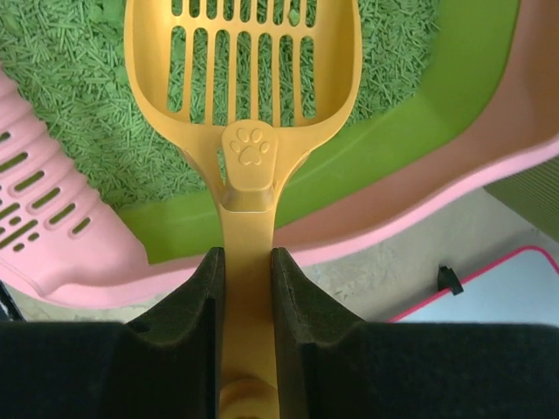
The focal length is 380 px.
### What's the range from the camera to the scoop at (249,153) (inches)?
5.1 inches

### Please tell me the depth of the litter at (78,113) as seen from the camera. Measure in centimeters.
23.9 centimeters

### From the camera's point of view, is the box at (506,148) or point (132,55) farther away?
The box at (506,148)

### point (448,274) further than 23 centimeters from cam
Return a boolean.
True

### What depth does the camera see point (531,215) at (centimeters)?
37.2 centimeters

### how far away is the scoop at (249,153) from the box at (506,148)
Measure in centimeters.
16.2 centimeters

